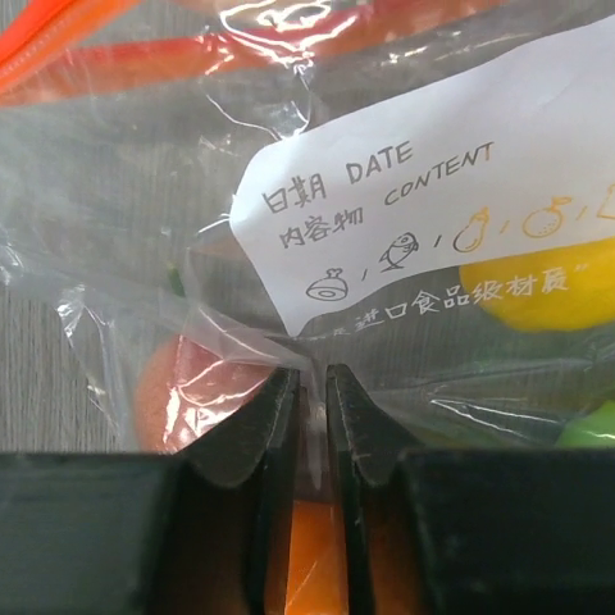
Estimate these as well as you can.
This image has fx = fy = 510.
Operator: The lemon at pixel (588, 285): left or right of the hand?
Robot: right
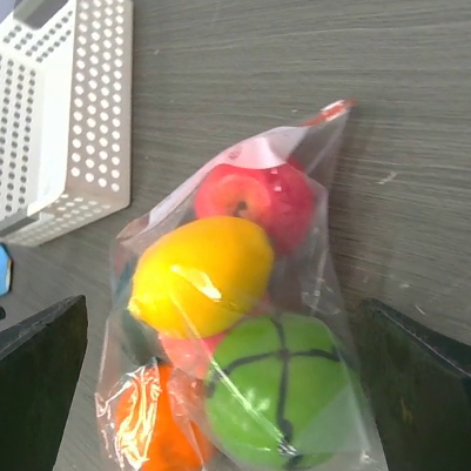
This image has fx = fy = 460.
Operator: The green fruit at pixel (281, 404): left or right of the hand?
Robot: right
